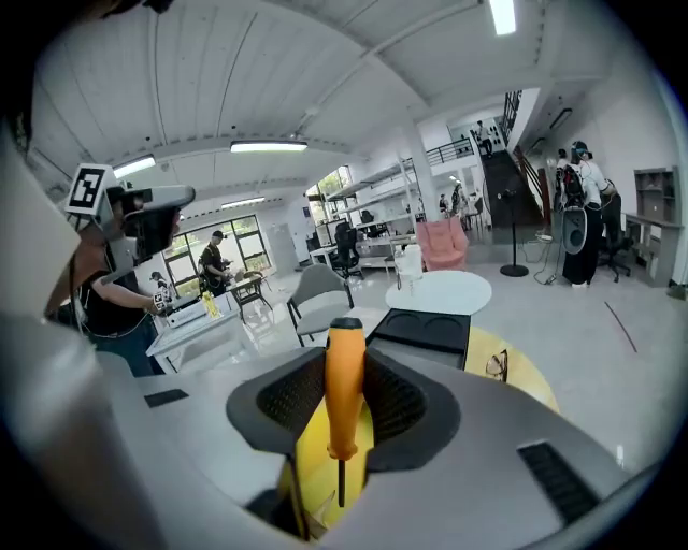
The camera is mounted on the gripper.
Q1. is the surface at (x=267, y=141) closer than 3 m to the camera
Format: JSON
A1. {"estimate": true}

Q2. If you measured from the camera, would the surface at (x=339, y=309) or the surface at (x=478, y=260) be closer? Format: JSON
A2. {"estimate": "surface at (x=339, y=309)"}

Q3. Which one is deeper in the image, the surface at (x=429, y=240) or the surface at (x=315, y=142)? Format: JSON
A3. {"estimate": "surface at (x=315, y=142)"}

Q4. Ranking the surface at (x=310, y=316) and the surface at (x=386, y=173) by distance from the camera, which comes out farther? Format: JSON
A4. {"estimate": "surface at (x=386, y=173)"}

